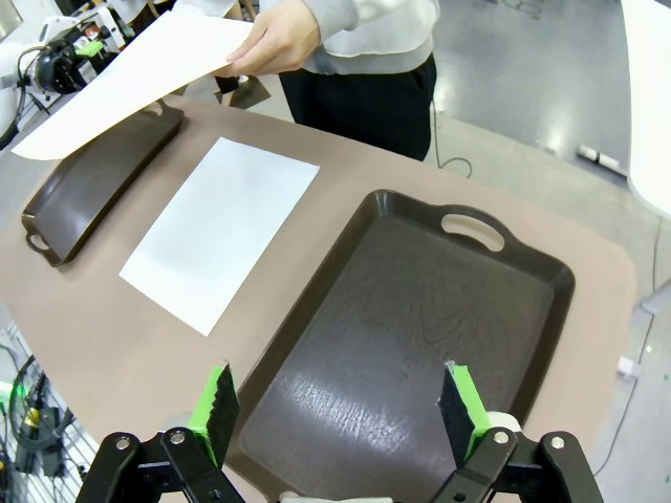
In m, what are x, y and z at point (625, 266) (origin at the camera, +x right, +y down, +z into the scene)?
(0.392, 0.006, 0.407)

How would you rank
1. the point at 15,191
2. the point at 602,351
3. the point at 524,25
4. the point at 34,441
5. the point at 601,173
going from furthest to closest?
the point at 15,191 > the point at 524,25 > the point at 601,173 > the point at 34,441 > the point at 602,351

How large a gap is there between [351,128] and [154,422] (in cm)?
68.8

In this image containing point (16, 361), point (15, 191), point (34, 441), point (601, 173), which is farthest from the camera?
point (15, 191)

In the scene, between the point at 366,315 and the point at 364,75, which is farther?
the point at 364,75

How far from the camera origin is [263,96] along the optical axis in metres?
2.06

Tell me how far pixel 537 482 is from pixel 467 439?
0.03 m

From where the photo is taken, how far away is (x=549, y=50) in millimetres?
1987

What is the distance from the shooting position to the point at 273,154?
591 millimetres

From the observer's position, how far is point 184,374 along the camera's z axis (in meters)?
0.45

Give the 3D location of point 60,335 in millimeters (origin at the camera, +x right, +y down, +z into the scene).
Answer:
(-465, 124, 507)

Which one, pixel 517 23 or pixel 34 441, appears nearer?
pixel 34 441

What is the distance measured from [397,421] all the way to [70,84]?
2.024ft

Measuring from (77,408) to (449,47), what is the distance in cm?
256.0

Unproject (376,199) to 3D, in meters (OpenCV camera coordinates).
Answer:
(0.052, -0.081, 0.488)

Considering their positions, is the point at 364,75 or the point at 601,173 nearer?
the point at 364,75

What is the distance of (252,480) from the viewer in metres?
0.35

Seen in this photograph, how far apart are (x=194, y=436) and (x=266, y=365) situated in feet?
1.07

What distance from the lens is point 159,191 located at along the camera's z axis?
0.60 metres

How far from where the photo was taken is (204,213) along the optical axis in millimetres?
559

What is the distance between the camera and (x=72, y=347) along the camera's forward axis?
493 millimetres

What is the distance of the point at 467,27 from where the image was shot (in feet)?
7.19

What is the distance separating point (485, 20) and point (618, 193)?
1.66 metres
